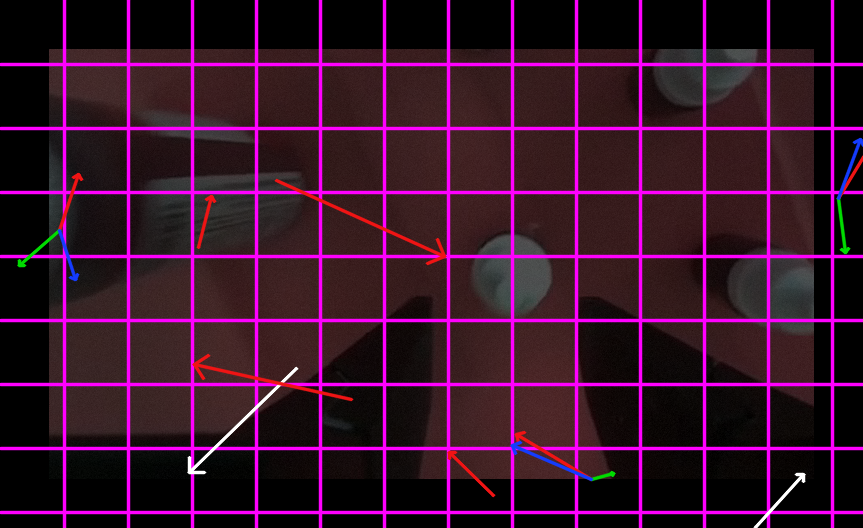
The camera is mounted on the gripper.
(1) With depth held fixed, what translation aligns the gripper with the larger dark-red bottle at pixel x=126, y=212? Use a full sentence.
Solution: In the wrist camera view, aligning the jaws with the larger dark-red bottle at pixel x=126, y=212 takes a move of 6.5cm left and 2.9cm up.
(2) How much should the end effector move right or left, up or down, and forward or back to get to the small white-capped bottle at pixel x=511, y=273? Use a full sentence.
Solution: Expressed in the hand's own frame, the displacement to the small white-capped bottle at pixel x=511, y=273 is 0.1cm left, 0.9cm up and 0.7cm forward.
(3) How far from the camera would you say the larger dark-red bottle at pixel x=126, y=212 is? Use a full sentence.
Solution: The z-distance from the camera to the larger dark-red bottle at pixel x=126, y=212 is 8.4cm.
